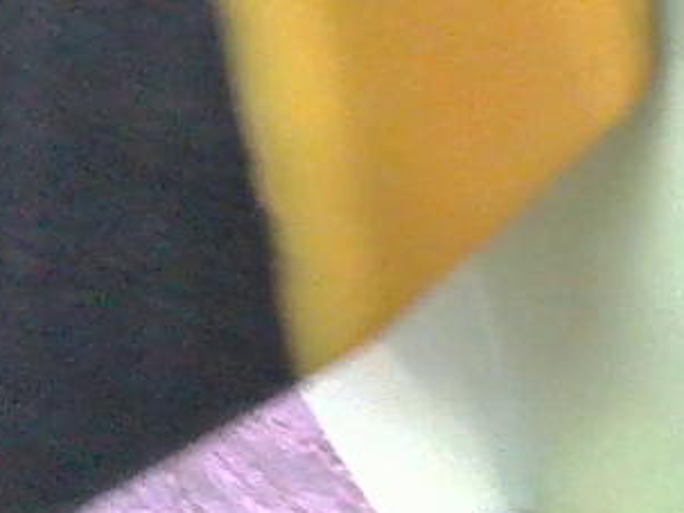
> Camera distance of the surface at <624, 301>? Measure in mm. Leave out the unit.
80
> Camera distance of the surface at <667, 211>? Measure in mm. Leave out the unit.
74
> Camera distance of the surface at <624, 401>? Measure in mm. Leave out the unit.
83
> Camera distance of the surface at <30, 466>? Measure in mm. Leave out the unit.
53
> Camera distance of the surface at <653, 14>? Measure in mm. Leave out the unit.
69
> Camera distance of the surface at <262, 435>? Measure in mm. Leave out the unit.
137
